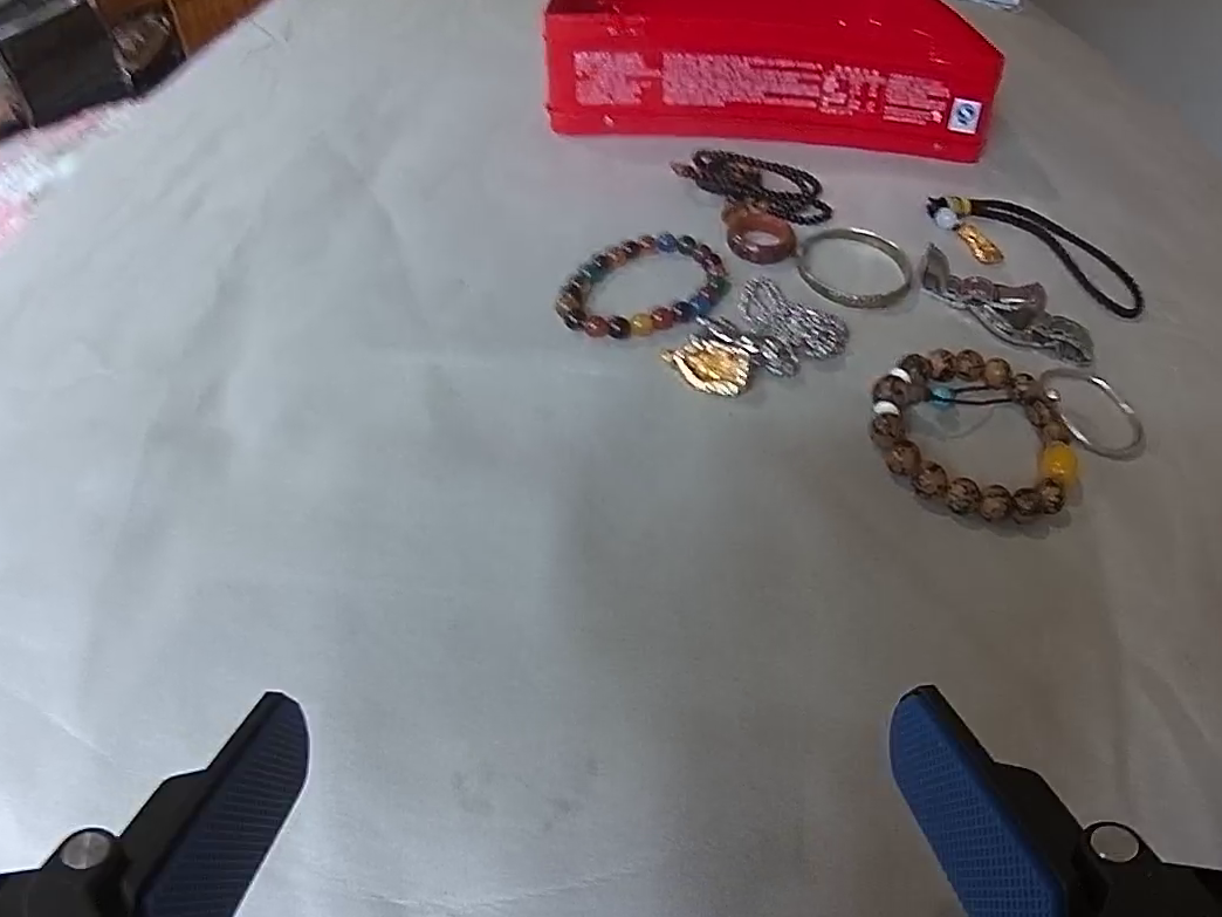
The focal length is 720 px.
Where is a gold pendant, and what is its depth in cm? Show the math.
Position in the image: (707, 364)
Endpoints: (660, 354), (750, 377)
Span in the image = √((750 - 660)² + (377 - 354)²) = 93 px
Real span ≈ 3.1 cm
Distance from the camera = focal length · real span / span in the image = 720 · 3.1 / 93 = 24.0 cm
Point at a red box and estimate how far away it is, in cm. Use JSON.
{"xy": [681, 36], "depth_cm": 29.7}
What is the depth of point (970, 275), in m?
0.273
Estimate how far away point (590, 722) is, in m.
0.167
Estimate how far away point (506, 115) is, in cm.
36.2
